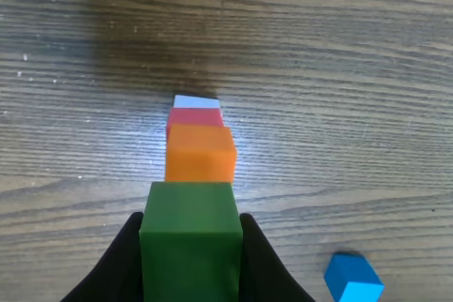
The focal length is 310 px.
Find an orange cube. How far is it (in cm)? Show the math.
Position in the image: (202, 150)
Edges: (166, 152), (235, 155)
Size in pixels = √((235 - 166)² + (155 - 152)²) = 69 px
True size ≈ 2.6 cm
Distance from the camera = focal length · true size / size in pixels = 310 · 2.6 / 69 = 11.7 cm
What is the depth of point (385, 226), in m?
0.220
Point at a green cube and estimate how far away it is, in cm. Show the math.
Position in the image: (191, 230)
Edges: (140, 241), (241, 241)
Size in pixels = 241 - 140 = 101 px
True size ≈ 2.6 cm
Distance from the camera = focal length · true size / size in pixels = 310 · 2.6 / 101 = 8.0 cm
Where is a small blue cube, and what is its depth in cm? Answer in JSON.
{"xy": [355, 286], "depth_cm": 20.8}
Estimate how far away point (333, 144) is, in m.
0.195
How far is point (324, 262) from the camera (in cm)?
23.3
